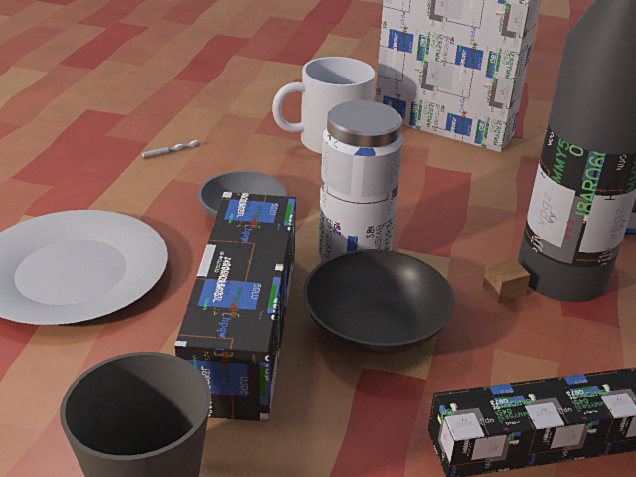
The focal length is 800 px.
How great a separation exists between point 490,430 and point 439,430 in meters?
0.039

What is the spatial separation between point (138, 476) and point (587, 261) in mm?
430

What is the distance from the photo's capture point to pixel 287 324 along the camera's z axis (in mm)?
693

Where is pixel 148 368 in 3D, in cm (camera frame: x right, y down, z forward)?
(-11.1, 8.5, 53.3)

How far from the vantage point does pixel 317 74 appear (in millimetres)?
957

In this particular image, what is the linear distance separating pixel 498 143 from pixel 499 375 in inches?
15.21

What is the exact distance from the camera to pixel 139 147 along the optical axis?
36.87 inches

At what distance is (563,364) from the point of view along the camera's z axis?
26.09 inches

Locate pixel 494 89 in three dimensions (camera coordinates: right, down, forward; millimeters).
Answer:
(204, -172, 925)

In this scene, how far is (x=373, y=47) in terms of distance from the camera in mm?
1220

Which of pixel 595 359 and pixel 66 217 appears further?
pixel 66 217

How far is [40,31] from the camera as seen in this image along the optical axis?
1213mm

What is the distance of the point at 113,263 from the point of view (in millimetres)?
748

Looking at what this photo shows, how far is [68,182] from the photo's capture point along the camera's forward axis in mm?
868

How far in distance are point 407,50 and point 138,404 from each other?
1.891 feet

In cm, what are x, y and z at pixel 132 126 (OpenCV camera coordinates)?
(-22.2, -13.4, 97.8)

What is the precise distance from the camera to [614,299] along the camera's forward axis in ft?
2.414

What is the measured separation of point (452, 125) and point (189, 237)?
1.207 feet

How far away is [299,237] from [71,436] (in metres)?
0.371
